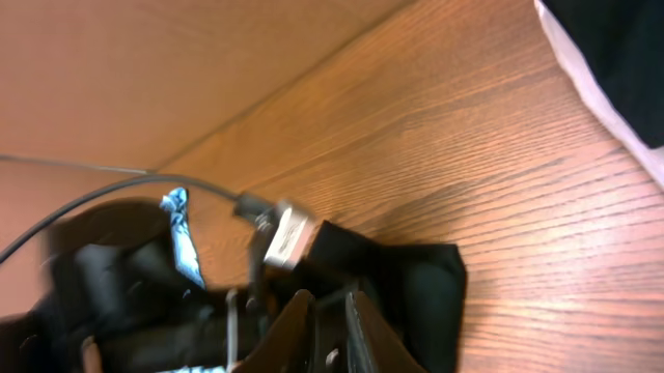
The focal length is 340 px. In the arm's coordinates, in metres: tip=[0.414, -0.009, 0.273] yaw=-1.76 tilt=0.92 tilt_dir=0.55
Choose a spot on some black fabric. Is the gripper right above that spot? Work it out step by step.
Black fabric: at (614, 27)
Spot straight below the gripper: (537, 271)
Error right in the picture: about 0.077 m
Error up in the picture: about 0.155 m
Picture right, in the arm's axes = (cos(yaw), sin(yaw)) = (cos(-1.76), sin(-1.76)) = (-0.188, -0.982)
Picture up, in the arm's axes = (-sin(yaw), cos(yaw)) = (0.982, -0.188)
Move = error right * picture right + error up * picture up = 0.077 * (-0.188, -0.982) + 0.155 * (0.982, -0.188) = (0.138, -0.105) m
New position = tip + move = (0.414, -0.009) + (0.138, -0.105) = (0.552, -0.114) m
Length of the move = sqrt(0.138^2 + (-0.105)^2) = 0.173 m
Lined up (within 0.02 m)? 0.173 >= 0.02, so no
